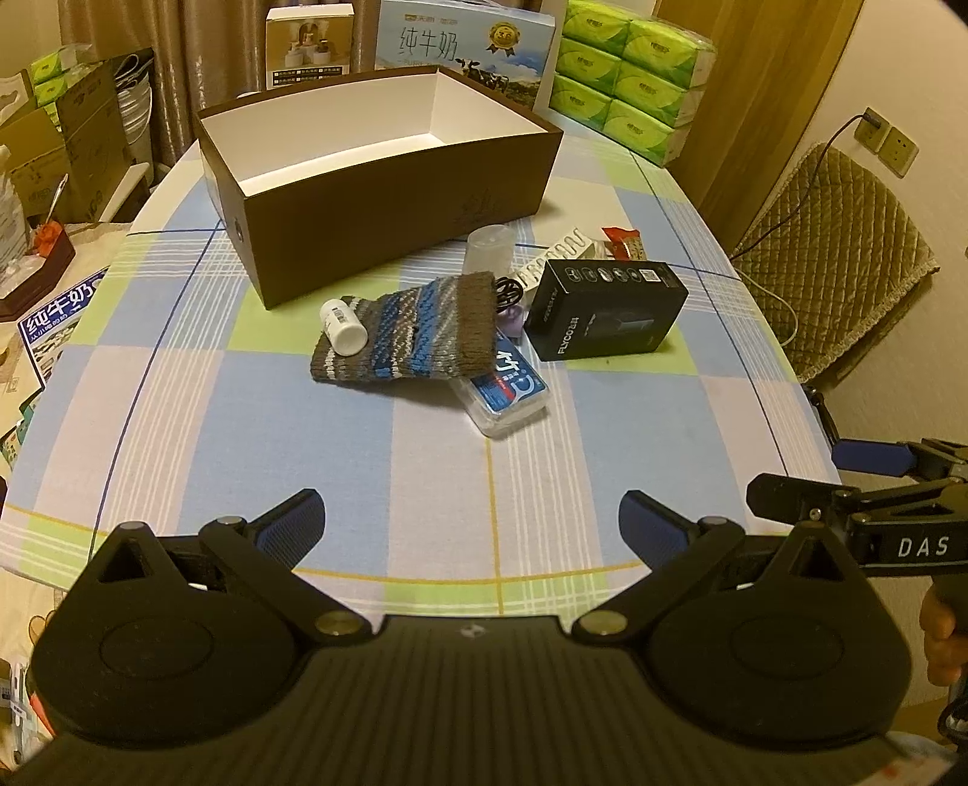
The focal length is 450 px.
Q1. The black rectangular carton at <605, 308>: which way does the striped knitted woollen pouch at <412, 332> have to move to get there, right or left?
A1. right

Q2. The translucent plastic cup at <489, 245> stays where it is. Does the blue label at <506, 396> need to move up or down in the image to get there?
A2. up

Q3. is the small white pill bottle at <343, 326> too wide for a gripper opening of 7 cm?
A3. No.

Q4. Horizontally, relative to the small white pill bottle at <343, 326>, is the blue label at <506, 396> left or right in the picture?
A4. right

Q5. For the translucent plastic cup at <489, 245> to end up at the small white pill bottle at <343, 326>, does it shift right or left?
A5. left

